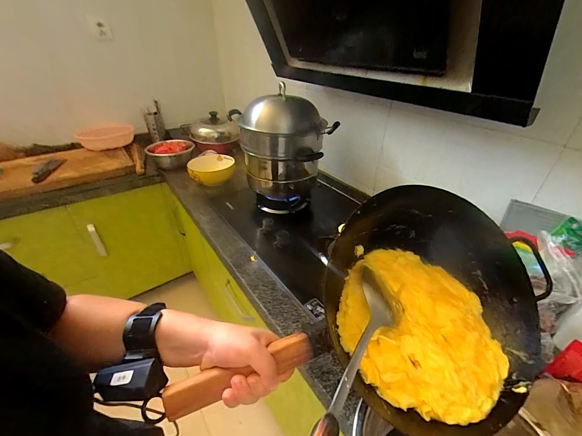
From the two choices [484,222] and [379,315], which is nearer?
[379,315]

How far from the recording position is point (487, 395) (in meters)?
0.354

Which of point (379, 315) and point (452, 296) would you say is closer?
point (379, 315)

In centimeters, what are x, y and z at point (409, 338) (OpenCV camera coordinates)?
(16.3, 16.6, 37.4)

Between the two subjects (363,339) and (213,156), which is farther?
(213,156)

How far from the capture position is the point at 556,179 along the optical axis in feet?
1.956

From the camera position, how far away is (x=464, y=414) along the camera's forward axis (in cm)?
33.6

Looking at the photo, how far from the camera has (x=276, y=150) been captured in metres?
0.859

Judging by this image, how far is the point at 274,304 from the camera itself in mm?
685

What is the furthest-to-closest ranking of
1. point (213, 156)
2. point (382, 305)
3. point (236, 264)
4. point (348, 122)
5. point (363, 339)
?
point (213, 156), point (348, 122), point (236, 264), point (382, 305), point (363, 339)

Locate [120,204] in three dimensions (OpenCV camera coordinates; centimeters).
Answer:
(-87.5, -6.9, 138.9)

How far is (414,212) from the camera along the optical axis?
455mm

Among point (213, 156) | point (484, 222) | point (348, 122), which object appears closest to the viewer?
point (484, 222)

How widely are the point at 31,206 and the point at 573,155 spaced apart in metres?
1.754

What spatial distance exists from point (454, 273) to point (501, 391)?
0.555 ft

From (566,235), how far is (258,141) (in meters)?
0.797

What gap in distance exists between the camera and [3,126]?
130.4cm

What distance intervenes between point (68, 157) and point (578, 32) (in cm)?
175.4

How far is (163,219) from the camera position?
1.465 m

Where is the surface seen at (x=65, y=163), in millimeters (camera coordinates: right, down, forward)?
(-1020, -248, 1230)

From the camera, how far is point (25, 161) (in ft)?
4.222

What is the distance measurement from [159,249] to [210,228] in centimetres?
73.7

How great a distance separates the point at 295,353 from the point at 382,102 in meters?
0.726
